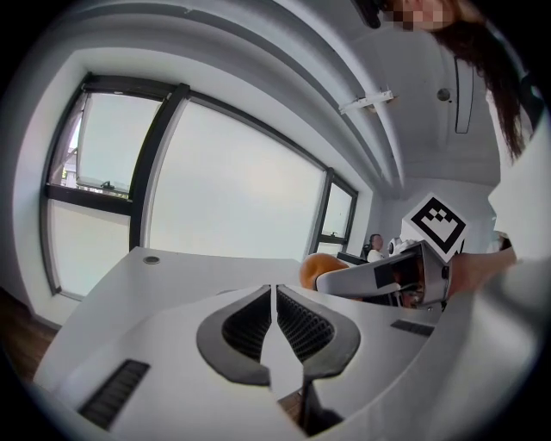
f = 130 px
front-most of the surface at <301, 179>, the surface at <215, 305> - The surface at <215, 305>
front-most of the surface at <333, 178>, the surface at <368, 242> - The surface at <333, 178>
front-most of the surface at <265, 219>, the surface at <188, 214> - The surface at <188, 214>
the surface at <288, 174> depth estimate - 124 centimeters
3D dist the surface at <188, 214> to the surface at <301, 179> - 110 centimeters
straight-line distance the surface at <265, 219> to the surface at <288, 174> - 50 centimeters
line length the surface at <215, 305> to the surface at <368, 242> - 251 centimeters
